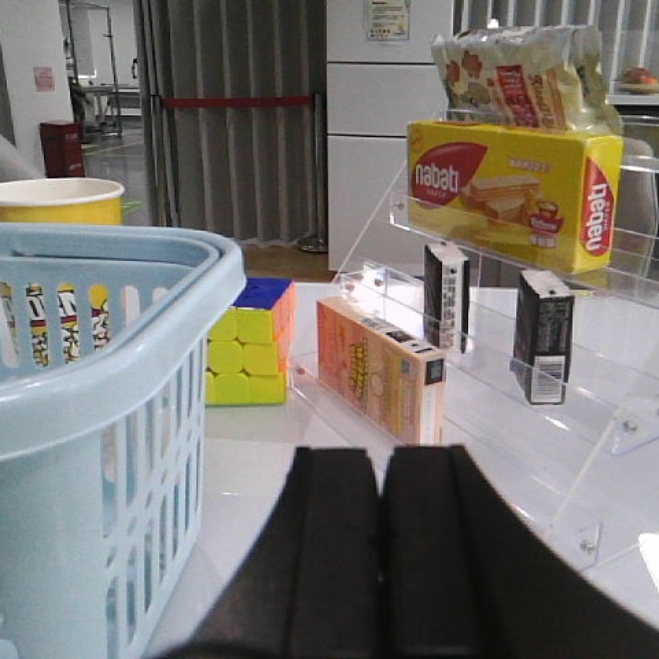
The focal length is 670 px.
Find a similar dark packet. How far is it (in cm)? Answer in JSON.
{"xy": [444, 294], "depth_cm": 48.9}
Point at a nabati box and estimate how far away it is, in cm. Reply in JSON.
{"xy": [516, 192], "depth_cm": 48.5}
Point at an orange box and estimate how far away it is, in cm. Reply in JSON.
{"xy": [379, 368], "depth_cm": 51.6}
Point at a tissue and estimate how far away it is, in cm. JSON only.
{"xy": [544, 334], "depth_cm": 41.2}
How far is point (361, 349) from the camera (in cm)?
53.4
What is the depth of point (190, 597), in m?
0.375
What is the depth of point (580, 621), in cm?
7.0
